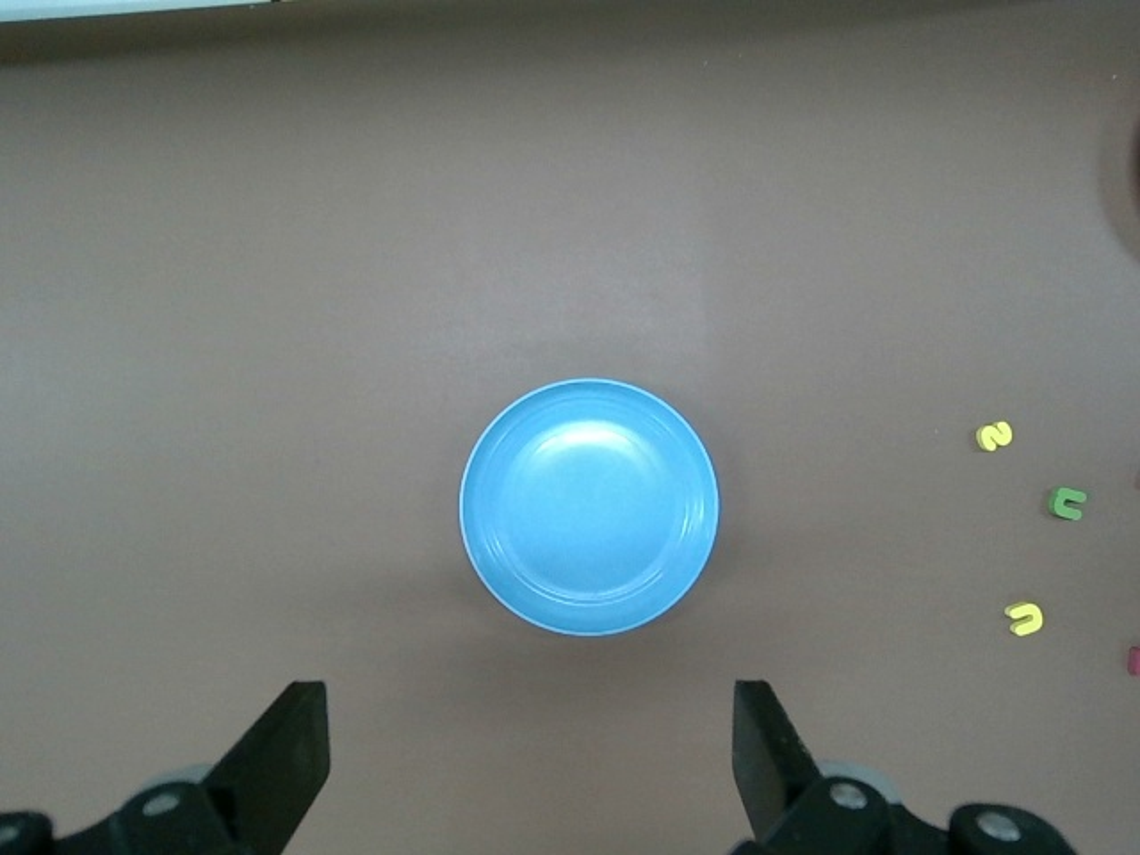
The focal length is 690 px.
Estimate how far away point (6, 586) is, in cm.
54.8
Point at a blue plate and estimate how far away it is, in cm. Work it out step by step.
Position in the image: (590, 506)
Edges: (497, 598), (681, 415)
Apparent size = √((681 − 497)² + (598 − 415)²) = 260 px
True size ≈ 19.9 cm
Depth = focal length × true size ÷ apparent size = 690 × 19.9 ÷ 260 = 52.8 cm
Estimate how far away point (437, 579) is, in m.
0.55
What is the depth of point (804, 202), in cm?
54.8
